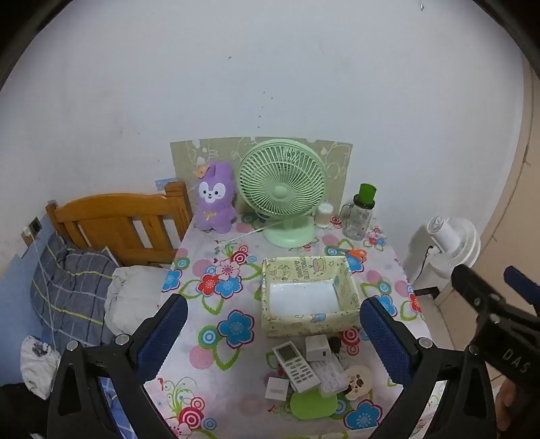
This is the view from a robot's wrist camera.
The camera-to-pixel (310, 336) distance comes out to 41.1 cm.
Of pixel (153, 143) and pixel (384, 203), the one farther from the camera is pixel (384, 203).
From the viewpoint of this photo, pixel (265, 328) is 38.0 cm away.
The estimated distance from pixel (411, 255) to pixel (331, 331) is 85.2 cm.
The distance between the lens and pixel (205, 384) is 32.9 cm.
